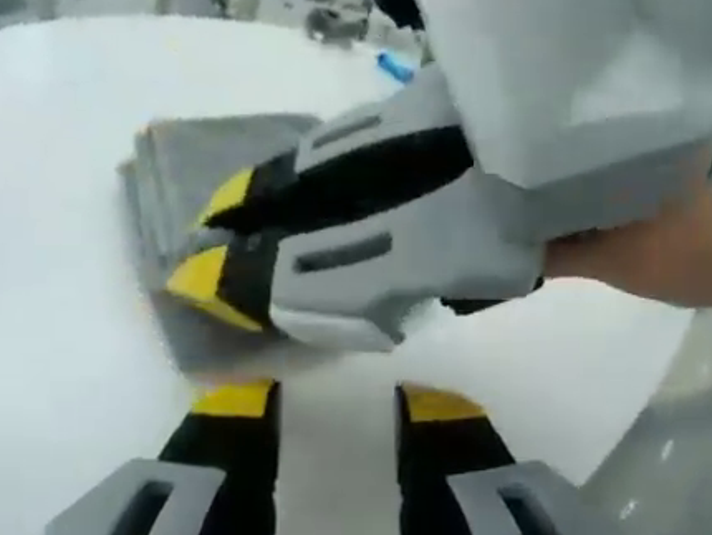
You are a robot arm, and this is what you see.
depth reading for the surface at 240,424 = 8 cm.
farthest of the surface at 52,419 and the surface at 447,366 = The surface at 447,366.
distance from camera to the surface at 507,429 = 19 cm.
